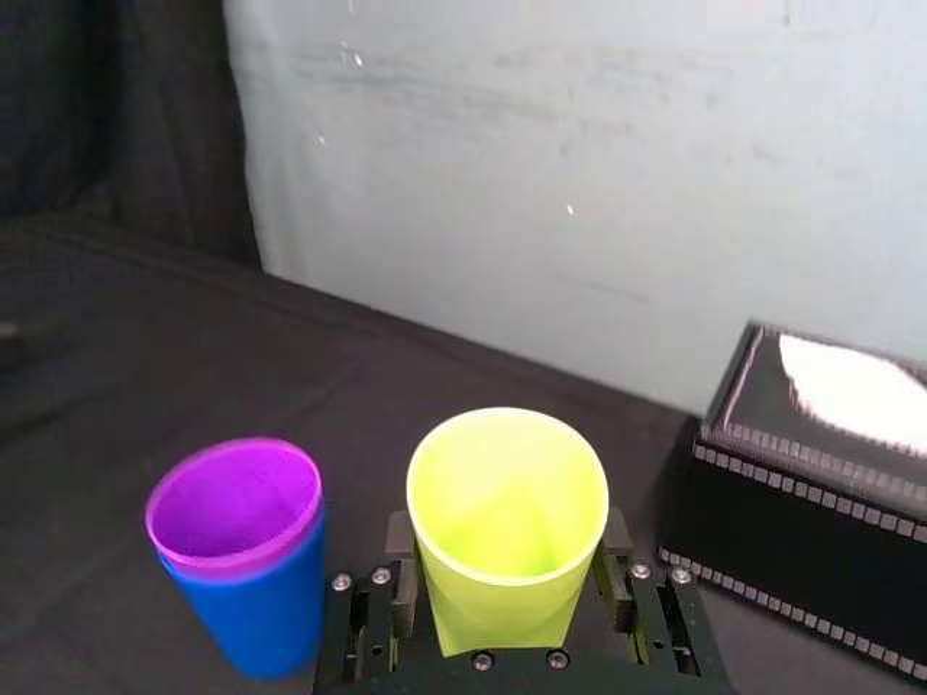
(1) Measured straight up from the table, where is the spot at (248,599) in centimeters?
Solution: Roughly 7.1 cm.
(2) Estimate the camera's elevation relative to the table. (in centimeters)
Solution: Roughly 26.2 cm.
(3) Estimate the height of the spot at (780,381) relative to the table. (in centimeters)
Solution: Roughly 9.5 cm.
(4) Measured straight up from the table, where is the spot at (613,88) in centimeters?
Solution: Roughly 17.7 cm.
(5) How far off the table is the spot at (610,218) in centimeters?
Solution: Roughly 4.1 cm.
